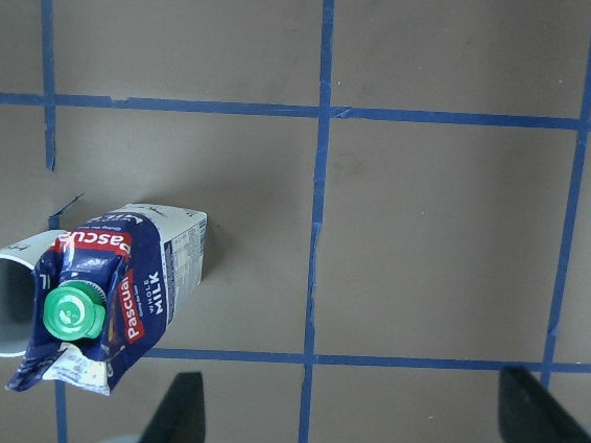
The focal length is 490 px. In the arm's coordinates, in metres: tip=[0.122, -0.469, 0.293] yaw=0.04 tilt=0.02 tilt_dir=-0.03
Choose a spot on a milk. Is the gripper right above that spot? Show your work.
Milk: at (113, 288)
Where the gripper would land: (320, 231)
Offset right in the image ≈ -0.122 m
Offset up in the image ≈ 0.000 m
Image right, in the arm's axes = (cos(yaw), sin(yaw)) = (cos(0.04), sin(0.04)) = (0.999, 0.040)
Image up, in the arm's axes = (-sin(yaw), cos(yaw)) = (-0.040, 0.999)
Move = offset right · image right + offset up · image up = -0.122 · (0.999, 0.040) + 0.000 · (-0.040, 0.999) = (-0.122, -0.005) m
New position = tip + move = (0.122, -0.469) + (-0.122, -0.005) = (0.000, -0.474) m
Length of the move = √((-0.122)² + (-0.005)²) = 0.122 m
Lined up (within 0.02 m)? 0.122 ≥ 0.02, so no
